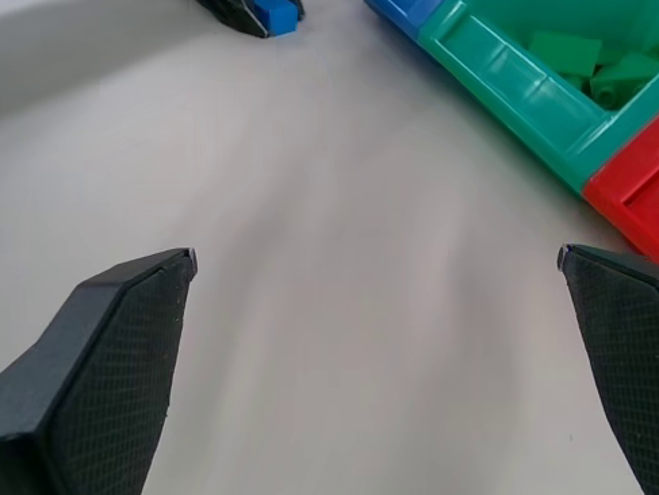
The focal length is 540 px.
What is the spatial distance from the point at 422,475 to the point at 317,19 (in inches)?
10.60

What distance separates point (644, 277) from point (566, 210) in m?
0.15

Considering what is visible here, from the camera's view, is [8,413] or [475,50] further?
[475,50]

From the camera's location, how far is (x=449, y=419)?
0.495 feet

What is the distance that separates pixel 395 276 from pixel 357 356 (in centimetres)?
3.5

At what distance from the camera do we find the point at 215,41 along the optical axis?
29.4 cm

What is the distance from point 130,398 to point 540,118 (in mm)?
186

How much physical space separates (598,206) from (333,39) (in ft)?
0.60

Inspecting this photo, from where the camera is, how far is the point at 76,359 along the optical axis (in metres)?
0.06

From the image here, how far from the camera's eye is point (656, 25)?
0.944ft

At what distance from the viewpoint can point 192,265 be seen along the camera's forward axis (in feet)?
0.33

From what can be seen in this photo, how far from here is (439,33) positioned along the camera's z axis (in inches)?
9.58

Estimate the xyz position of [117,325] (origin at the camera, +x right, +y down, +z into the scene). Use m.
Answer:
(-0.028, 0.010, 0.071)

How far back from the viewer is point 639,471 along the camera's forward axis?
7.6 centimetres

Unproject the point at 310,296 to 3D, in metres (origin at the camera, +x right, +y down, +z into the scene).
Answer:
(-0.006, 0.016, 0.178)

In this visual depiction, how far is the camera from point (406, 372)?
0.528 ft

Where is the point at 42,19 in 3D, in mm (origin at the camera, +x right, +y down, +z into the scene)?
(-157, -125, 295)

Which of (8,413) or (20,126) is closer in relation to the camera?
(8,413)

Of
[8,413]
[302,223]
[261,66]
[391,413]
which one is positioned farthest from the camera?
[261,66]

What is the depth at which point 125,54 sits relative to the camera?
0.908ft

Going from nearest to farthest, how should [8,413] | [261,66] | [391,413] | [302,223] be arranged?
[8,413], [391,413], [302,223], [261,66]

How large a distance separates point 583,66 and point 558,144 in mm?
66

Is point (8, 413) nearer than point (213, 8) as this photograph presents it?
Yes
